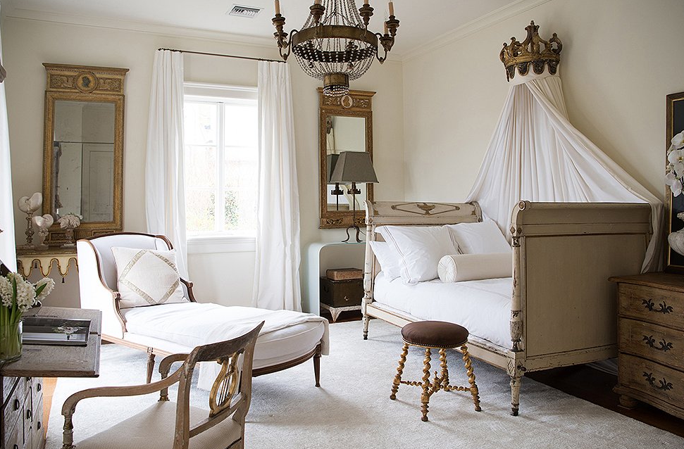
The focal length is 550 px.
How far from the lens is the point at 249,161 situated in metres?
5.66

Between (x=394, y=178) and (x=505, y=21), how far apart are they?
7.04 feet

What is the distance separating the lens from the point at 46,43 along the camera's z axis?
190 inches

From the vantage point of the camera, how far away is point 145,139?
5.14 meters

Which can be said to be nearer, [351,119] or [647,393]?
[647,393]

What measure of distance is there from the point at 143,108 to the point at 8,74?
110 centimetres

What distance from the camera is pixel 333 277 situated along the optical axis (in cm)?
545

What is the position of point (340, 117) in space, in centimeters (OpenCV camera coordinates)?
(-1, -115, 594)

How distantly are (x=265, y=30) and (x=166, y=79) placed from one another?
3.46 feet

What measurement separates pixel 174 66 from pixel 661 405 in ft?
15.3

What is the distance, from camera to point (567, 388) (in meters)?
3.46

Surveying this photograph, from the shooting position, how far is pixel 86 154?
4.90 metres

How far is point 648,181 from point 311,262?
3.17m

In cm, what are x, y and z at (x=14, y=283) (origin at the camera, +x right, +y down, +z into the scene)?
(-111, 20, 189)

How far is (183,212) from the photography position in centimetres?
518

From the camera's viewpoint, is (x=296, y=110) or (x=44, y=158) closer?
(x=44, y=158)

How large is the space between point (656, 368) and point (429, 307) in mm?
1406

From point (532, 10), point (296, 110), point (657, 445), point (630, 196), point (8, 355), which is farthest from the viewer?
point (296, 110)

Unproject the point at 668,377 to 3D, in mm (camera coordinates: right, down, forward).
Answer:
(1696, 795, 2853)

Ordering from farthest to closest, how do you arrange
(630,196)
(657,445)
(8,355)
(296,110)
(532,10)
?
(296,110) → (532,10) → (630,196) → (657,445) → (8,355)

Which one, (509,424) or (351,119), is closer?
(509,424)

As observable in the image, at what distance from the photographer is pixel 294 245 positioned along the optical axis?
5642 millimetres

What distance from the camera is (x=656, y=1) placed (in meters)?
3.45
